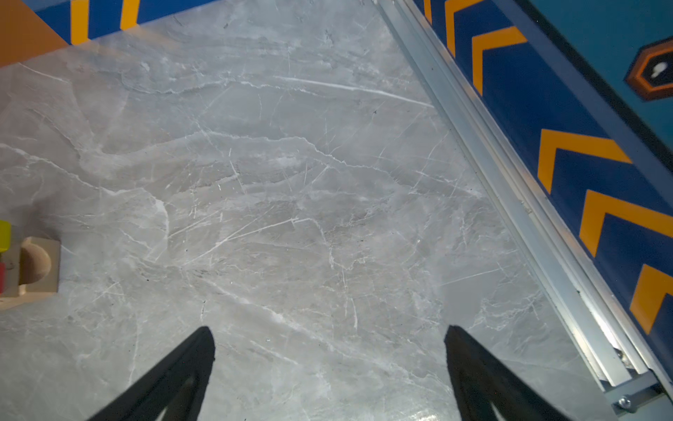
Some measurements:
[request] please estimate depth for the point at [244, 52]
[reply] Maybe 37 centimetres.
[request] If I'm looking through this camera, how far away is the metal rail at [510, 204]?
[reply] 28 centimetres.
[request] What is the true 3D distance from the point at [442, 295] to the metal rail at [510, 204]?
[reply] Around 13 centimetres, point to point.
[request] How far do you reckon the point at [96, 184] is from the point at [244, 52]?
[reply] About 27 centimetres apart.
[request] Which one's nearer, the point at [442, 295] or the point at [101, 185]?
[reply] That would be the point at [442, 295].
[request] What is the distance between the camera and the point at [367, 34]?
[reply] About 37 centimetres.
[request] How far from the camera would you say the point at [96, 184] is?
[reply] 31 centimetres or so.
